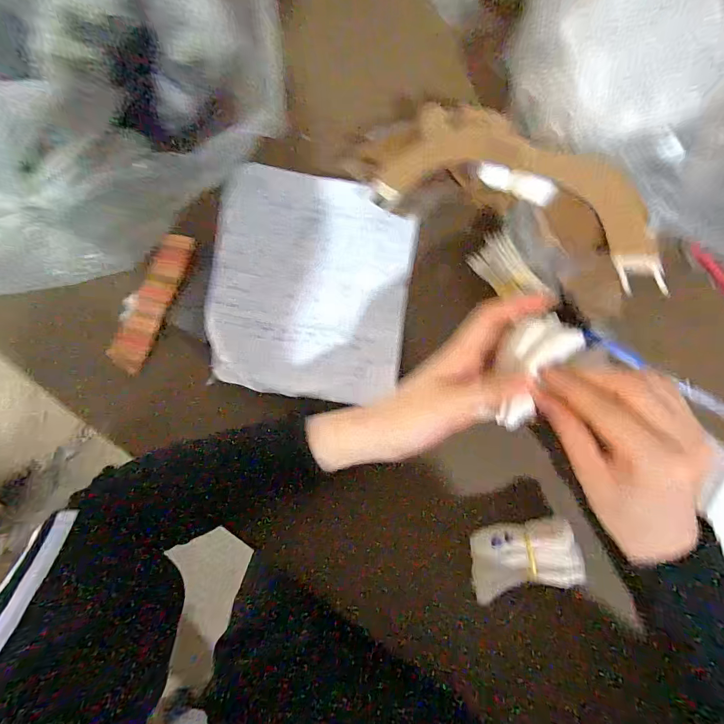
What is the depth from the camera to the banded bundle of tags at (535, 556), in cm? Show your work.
Edge pixels: (471, 571), (581, 550)
Actual size across the line of sight: about 8.3 cm
Apparent size = sqrt((581 - 471)^2 + (571 - 550)^2) = 112 px
Focal length: about 390 px
Distance = focal length * actual size / apparent size = 390 * 8.3 / 112 = 28.9 cm
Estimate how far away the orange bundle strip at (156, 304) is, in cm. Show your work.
Edge pixels: (181, 235), (119, 368)
Actual size across the line of sight: about 14.2 cm
Apparent size = sqrt((181 - 119)^2 + (368 - 235)^2) = 147 px
Distance = focal length * actual size / apparent size = 390 * 14.2 / 147 = 37.7 cm
